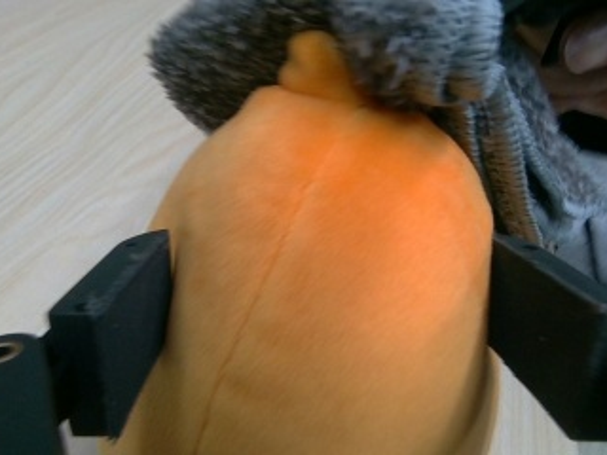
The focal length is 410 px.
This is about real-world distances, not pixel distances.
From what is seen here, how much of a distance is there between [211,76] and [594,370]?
0.398 feet

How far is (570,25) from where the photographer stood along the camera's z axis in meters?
0.13

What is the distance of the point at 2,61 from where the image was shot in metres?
0.29

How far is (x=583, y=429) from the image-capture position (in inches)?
2.84

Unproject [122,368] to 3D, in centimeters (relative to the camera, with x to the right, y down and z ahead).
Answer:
(-3.1, 2.4, 6.9)

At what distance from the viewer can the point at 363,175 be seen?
86mm

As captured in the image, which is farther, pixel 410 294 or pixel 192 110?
pixel 192 110

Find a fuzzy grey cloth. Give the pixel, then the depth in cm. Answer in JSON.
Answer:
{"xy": [378, 48], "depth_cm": 9.9}

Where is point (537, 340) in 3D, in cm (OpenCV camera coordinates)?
(4.5, 2.2, 8.1)

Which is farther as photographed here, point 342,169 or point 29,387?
point 342,169

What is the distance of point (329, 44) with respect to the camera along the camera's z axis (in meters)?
0.11

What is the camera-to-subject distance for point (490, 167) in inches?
4.84

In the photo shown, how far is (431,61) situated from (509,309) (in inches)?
2.27

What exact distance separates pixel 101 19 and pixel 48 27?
1.76 inches

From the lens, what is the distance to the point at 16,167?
22.8 centimetres

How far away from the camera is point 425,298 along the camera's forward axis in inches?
3.16

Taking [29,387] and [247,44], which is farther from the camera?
[247,44]

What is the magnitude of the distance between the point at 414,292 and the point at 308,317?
24 mm

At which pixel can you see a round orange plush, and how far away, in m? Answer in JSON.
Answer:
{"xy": [331, 264], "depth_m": 0.094}
